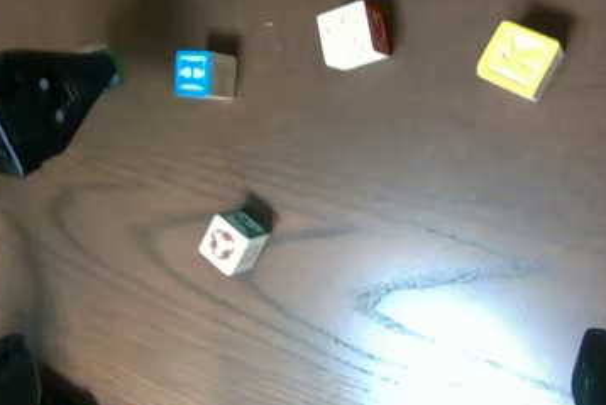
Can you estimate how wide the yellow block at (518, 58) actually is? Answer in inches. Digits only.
1.3
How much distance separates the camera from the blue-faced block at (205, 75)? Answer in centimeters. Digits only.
36.1
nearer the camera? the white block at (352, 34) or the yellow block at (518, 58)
yellow block
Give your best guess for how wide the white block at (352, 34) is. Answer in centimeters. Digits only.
4.1
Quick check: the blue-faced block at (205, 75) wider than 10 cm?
No
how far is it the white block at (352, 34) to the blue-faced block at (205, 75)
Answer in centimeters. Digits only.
10.5
